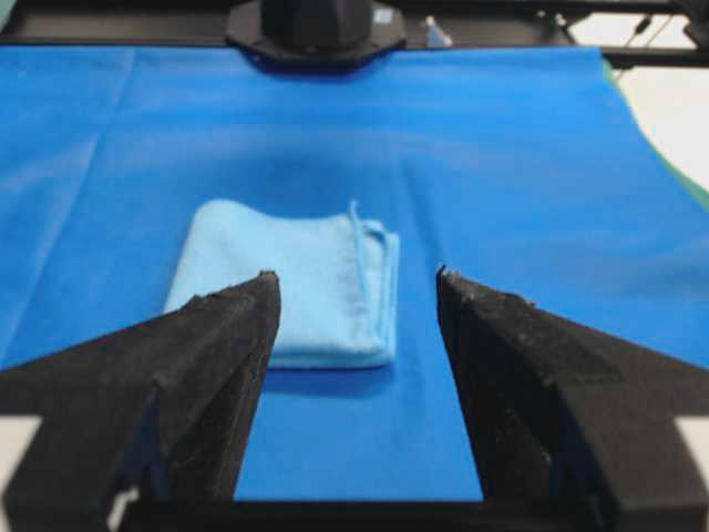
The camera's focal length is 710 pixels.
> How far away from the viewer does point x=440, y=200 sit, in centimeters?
57.5 cm
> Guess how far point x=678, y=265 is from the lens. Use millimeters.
516 mm
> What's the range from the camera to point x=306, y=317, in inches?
17.3 in
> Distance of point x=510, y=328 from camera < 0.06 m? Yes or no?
no
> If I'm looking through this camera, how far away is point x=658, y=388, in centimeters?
8.1 cm
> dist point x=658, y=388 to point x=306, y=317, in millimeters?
363 mm
